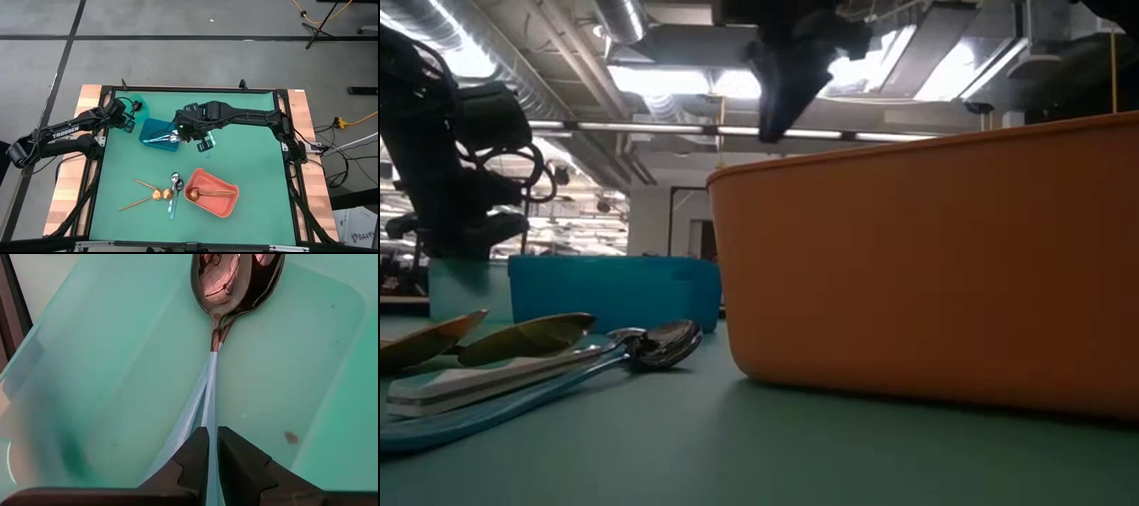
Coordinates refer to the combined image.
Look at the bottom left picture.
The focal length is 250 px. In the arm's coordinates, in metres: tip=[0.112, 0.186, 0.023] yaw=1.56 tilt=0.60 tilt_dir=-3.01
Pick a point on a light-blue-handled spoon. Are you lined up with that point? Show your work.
Light-blue-handled spoon: pixel (210, 383)
Where the gripper would land, going straight down: (211, 440)
Gap right in the picture ≈ 0.001 m
Gap up in the picture ≈ 0.031 m
Picture right, in the arm's axes = (cos(yaw), sin(yaw)) = (cos(1.56), sin(1.56)) = (0.011, 1.000)
Picture up, in the arm's axes = (-sin(yaw), cos(yaw)) = (-1.000, 0.011)
Move = gap right · picture right + gap up · picture up = 0.001 · (0.011, 1.000) + 0.031 · (-1.000, 0.011) = (-0.031, 0.001) m
Goal = tip + move = (0.112, 0.186) + (-0.031, 0.001) = (0.081, 0.187) m
Length of the move = √((-0.031)² + 0.001²) = 0.031 m
Lined up (within 0.02 m)? 0.031 ≥ 0.02, so no
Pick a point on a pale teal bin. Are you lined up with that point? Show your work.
Pale teal bin: pixel (91, 366)
Where the gripper would land, going straight down: (211, 440)
Gap right in the picture ≈ -0.069 m
Gap up in the picture ≈ 0.042 m
Picture right, in the arm's axes = (cos(yaw), sin(yaw)) = (cos(1.56), sin(1.56)) = (0.011, 1.000)
Picture up, in the arm's axes = (-sin(yaw), cos(yaw)) = (-1.000, 0.011)
Move = gap right · picture right + gap up · picture up = -0.069 · (0.011, 1.000) + 0.042 · (-1.000, 0.011) = (-0.043, -0.069) m
Goal = tip + move = (0.112, 0.186) + (-0.043, -0.069) = (0.069, 0.117) m
Length of the move = √((-0.043)² + (-0.069)²) = 0.081 m
Lined up (within 0.02 m)? 0.081 ≥ 0.02, so no
